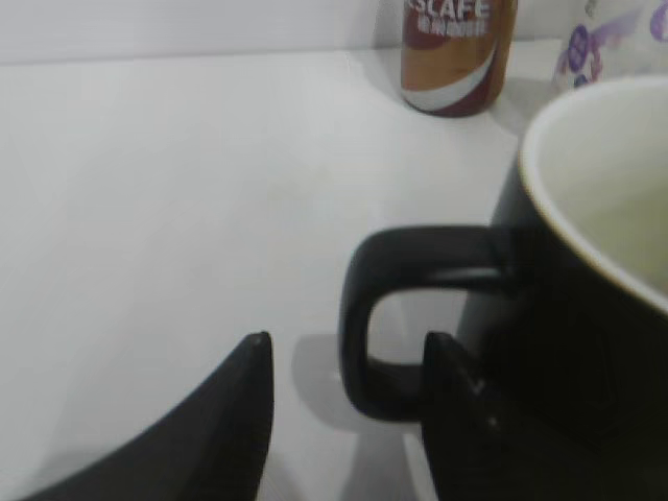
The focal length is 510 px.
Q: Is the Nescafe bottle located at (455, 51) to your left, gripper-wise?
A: No.
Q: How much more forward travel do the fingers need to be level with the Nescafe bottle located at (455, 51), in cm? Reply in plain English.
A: To be level with the Nescafe bottle located at (455, 51), the gripper must still advance 16.5 centimeters.
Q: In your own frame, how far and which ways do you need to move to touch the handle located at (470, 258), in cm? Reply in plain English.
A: The hand-frame displacement from the fingertips to the handle located at (470, 258) is 2.2 centimeters right, 3.8 centimeters up and 1.3 centimeters back.
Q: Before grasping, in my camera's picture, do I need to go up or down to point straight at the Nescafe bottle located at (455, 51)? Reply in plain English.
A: For the fingers to point right at the Nescafe bottle located at (455, 51), the wrist-cam view says move up.
